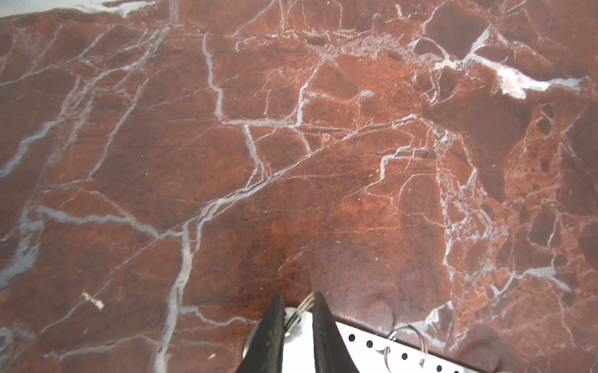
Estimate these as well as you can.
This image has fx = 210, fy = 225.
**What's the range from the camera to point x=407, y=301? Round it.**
12 centimeters.

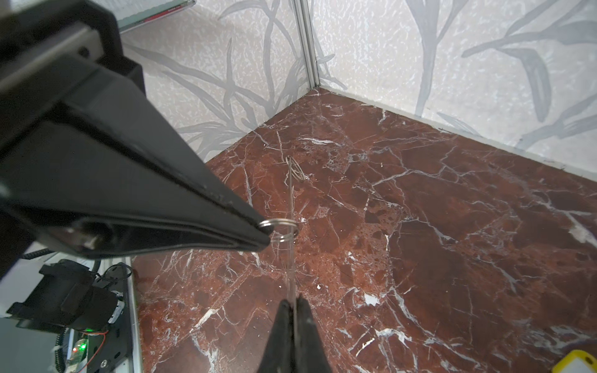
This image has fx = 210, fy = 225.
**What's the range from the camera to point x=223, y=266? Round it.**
41 centimeters.

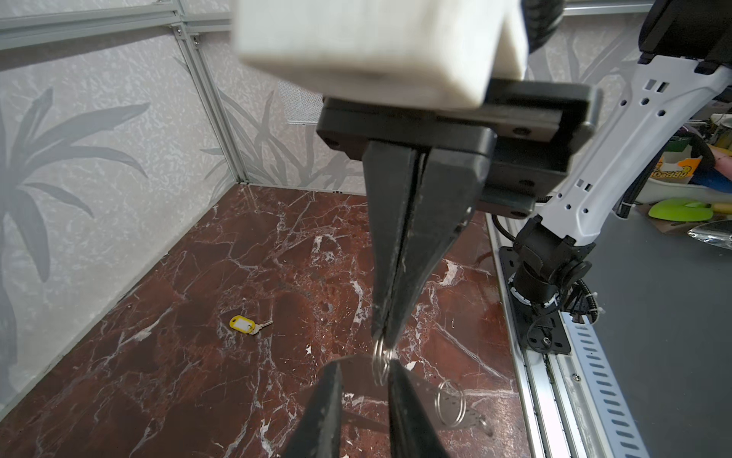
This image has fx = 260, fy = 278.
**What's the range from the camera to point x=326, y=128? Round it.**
11 centimeters.

